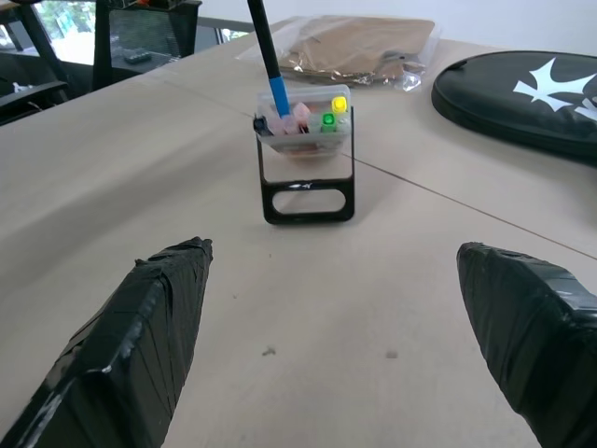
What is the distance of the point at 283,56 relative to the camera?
1.714 feet

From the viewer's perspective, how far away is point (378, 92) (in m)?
0.47

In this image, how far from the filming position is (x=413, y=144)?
1.217ft

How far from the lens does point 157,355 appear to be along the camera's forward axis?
0.07 m

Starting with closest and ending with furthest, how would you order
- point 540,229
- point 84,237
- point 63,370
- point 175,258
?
point 63,370 → point 175,258 → point 540,229 → point 84,237

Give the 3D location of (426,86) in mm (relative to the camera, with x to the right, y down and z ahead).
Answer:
(170, -175, 468)

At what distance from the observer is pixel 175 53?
0.87 metres

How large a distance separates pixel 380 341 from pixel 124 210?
0.26m

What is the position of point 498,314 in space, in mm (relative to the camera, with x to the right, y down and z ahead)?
(45, 20, 80)

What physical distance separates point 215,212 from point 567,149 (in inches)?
12.22

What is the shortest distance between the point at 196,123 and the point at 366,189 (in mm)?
247

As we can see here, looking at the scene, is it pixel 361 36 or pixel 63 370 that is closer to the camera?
pixel 63 370

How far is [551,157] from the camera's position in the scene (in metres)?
0.33

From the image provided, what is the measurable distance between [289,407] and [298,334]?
0.04 metres

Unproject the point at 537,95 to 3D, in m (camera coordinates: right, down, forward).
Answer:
(0.244, -0.128, 0.364)

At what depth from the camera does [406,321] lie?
226 millimetres

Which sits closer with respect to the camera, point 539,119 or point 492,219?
point 492,219

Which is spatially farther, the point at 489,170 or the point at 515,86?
the point at 515,86

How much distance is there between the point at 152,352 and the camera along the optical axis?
0.06m

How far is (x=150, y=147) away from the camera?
42.7 centimetres

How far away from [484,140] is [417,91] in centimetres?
13.1

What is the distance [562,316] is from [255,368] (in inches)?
7.13

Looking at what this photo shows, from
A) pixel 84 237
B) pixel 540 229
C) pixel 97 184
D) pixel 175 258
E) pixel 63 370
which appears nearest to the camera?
pixel 63 370
